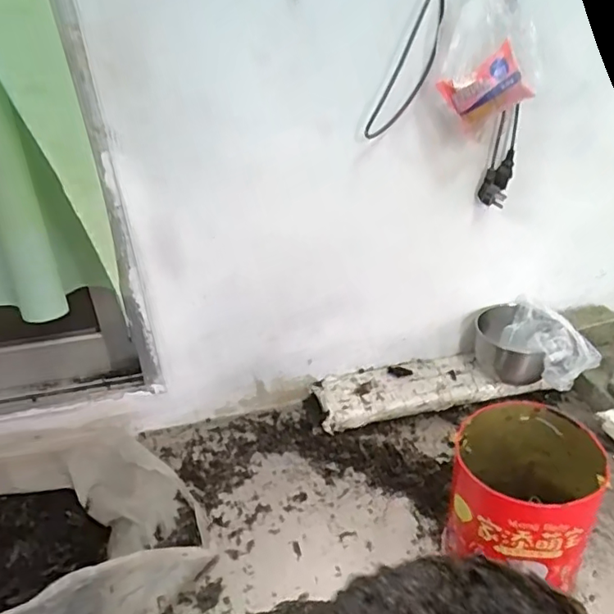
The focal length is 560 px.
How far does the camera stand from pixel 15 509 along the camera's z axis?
2.943ft

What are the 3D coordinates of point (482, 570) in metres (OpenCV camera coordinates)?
(0.080, 0.120, 0.248)

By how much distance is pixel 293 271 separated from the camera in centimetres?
95.5

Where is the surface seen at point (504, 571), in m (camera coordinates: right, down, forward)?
(0.088, 0.118, 0.242)

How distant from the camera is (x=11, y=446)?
33.75 inches

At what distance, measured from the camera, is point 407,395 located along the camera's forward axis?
3.115 feet

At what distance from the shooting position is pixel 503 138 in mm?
847

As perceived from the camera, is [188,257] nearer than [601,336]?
Yes

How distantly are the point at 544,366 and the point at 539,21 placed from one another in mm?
507

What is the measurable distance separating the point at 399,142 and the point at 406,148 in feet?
0.051

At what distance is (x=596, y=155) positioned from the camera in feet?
3.008

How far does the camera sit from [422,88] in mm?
802

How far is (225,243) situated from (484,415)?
0.484 metres

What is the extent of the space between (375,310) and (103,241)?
1.482 ft

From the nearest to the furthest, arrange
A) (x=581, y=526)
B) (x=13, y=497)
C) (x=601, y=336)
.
(x=581, y=526), (x=13, y=497), (x=601, y=336)

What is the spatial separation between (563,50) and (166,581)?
0.903m

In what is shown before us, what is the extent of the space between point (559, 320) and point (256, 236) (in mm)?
537

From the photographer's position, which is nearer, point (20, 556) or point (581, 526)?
point (581, 526)

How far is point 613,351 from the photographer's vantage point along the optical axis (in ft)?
3.321

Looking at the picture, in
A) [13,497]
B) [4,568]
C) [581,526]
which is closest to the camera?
[581,526]

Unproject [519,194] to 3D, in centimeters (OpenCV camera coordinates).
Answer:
(35.5, -18.8, 92.2)

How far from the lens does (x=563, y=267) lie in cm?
100.9

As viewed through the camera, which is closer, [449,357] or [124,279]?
[124,279]
